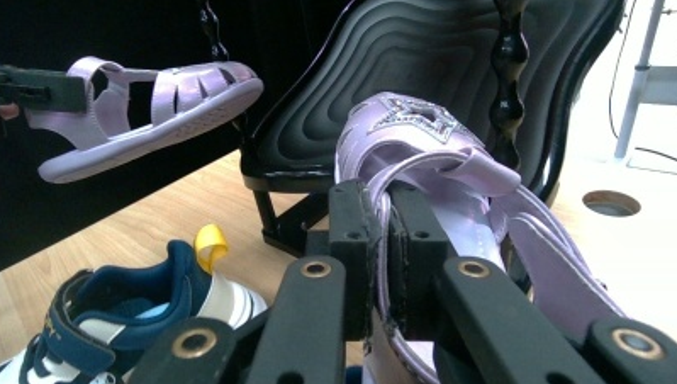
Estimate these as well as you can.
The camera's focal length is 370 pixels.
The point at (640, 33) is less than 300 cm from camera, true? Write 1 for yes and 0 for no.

1

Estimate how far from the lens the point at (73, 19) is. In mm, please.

About 969 mm

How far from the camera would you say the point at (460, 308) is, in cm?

About 6.2 cm

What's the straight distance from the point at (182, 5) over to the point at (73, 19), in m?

About 0.301 m

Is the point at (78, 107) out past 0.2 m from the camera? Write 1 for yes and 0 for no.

1

